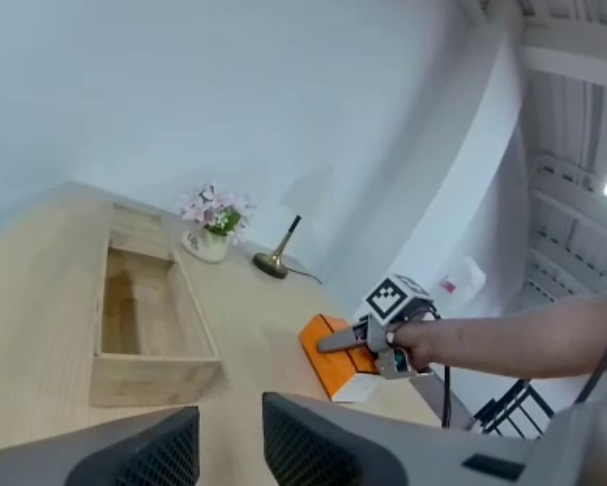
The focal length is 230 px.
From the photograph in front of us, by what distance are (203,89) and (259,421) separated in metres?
0.911

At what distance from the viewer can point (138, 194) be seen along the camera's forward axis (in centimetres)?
68.6

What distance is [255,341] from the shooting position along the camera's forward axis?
1.286 ft

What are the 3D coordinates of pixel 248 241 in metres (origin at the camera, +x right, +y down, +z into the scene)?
(-0.231, -0.010, 0.999)

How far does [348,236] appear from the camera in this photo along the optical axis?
1.328 meters

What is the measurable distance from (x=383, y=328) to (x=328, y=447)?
31.7cm

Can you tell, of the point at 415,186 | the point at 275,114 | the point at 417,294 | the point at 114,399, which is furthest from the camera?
the point at 415,186

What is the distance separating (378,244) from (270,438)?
127.9 cm

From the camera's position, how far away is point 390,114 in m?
1.157

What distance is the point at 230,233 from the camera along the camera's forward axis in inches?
22.39

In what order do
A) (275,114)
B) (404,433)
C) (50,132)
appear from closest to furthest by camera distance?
(404,433), (50,132), (275,114)

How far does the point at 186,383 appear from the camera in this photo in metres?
0.185

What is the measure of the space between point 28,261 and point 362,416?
1.436 feet

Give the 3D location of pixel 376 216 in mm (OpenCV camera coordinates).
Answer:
(402, -148, 1343)

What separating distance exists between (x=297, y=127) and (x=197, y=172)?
0.430 m

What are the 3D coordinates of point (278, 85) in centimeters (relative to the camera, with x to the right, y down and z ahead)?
(-6.3, -58.6, 82.4)

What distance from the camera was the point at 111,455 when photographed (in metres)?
0.036

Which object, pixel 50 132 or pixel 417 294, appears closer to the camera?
pixel 417 294

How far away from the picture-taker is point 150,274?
0.318m

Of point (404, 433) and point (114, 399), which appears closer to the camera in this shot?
point (404, 433)

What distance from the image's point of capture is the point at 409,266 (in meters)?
1.313

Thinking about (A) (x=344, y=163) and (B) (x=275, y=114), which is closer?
(B) (x=275, y=114)

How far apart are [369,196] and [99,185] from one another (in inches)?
47.77
